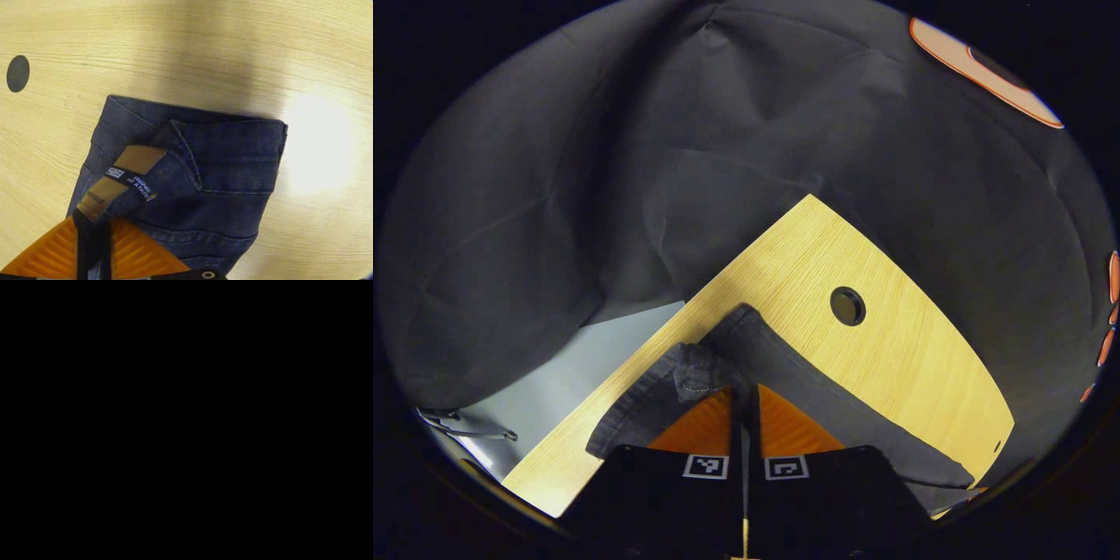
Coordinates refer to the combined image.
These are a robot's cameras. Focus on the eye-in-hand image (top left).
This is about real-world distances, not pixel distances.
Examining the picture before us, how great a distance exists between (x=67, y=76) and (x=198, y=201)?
7.67 inches

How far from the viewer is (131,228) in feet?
0.40

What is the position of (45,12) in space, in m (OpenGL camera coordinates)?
(-0.164, 0.189, -0.220)

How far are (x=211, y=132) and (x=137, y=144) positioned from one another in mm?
66

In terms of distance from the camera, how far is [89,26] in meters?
0.21

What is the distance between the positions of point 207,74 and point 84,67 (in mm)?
127

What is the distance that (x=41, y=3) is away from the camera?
0.720ft

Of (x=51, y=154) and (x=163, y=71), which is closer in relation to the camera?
(x=163, y=71)

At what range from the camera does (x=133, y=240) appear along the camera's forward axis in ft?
0.36

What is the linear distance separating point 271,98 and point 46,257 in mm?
188

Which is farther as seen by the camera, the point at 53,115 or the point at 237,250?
the point at 53,115

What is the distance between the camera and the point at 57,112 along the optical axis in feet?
0.76

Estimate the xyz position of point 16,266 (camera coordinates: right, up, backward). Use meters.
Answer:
(-0.062, -0.064, -0.067)

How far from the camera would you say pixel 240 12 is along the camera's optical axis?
0.579 feet

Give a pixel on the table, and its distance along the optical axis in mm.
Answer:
(176, 38), 193 mm

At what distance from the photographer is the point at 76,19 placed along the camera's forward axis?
0.21 metres

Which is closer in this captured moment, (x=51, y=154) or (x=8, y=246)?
(x=51, y=154)

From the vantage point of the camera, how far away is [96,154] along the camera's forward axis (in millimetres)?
214
